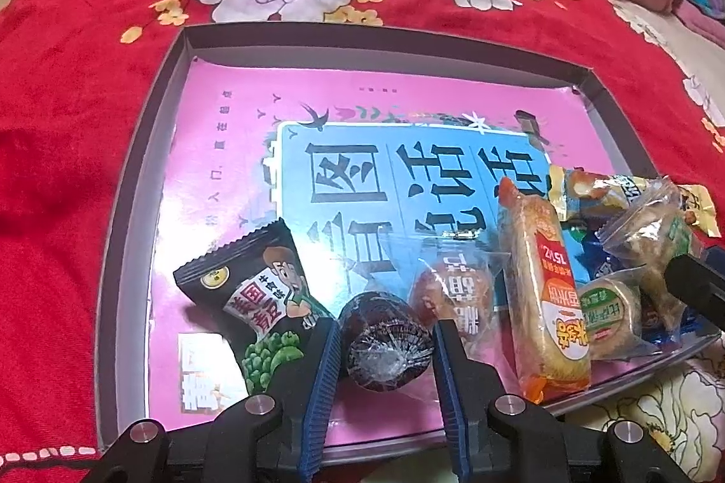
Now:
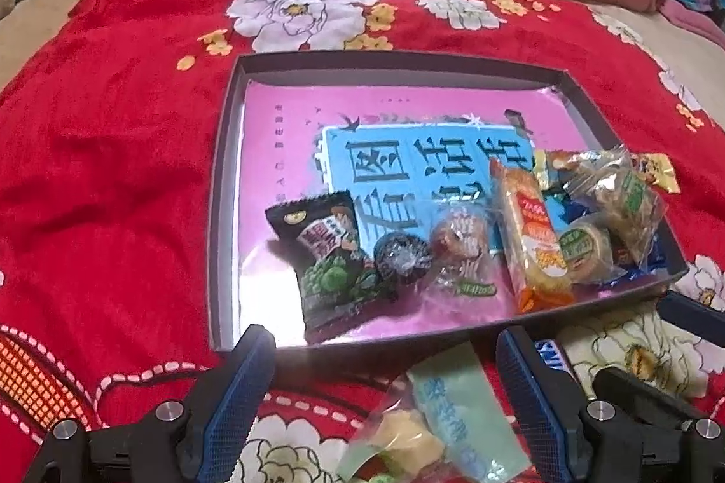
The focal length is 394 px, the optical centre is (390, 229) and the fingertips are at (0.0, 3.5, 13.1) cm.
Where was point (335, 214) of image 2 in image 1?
[270, 265]
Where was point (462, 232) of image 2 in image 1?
[458, 298]
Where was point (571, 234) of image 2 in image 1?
[596, 293]
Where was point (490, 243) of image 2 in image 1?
[492, 305]
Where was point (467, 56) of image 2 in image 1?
[474, 39]
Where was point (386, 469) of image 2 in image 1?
out of view
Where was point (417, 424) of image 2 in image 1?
out of view
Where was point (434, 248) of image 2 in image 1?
[417, 314]
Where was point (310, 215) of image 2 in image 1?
[235, 272]
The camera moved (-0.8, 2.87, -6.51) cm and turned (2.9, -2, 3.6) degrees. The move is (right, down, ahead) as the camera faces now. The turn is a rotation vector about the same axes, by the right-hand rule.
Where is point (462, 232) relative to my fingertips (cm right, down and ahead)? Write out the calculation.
Match in image 1: (458, 298)
Lens distortion: small
Corrected for the turn = (458, 298) rotated by (-2.9, 2, -3.6) degrees = (478, 314)
Shift in y = 314 - 232 = 82 px
Pixels from centre = 314 - 229 = 85 px
Depth = (focal length * move down - pixels from centre * move ahead) / shift = (394 * 2.87 - 85 * (-6.51)) / 82 = (1130.78 - (-553.35)) / 82 = 1684.13 / 82 = 20.5 cm
Right of the camera = (x - centre x) * depth / focal length = (462 - 390) * 20.5 / 394 = 3.7 cm
Down from the camera = (y - centre y) * depth / focal length = (232 - 229) * 20.5 / 394 = 0.2 cm
Offset = (right, down, depth) - fingertips = (3.7, 0.2, 20.5) - (0.0, 3.5, 13.1) = (3.7, -3.3, 7.4) cm
Would closing now pinch that exact spot? no
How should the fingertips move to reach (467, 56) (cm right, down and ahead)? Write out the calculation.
Match in image 1: (474, 39)
Lens distortion: too large to triangulate
Estimated depth ~ 31.2 cm
Right of the camera ~ 6.7 cm
Down from the camera ~ -15.0 cm
Offset = (right, down, depth) - fingertips = (6.7, -15.0, 31.2) - (0.0, 3.5, 13.1) = (6.7, -18.5, 18.1) cm
Would closing now pinch that exact spot? no
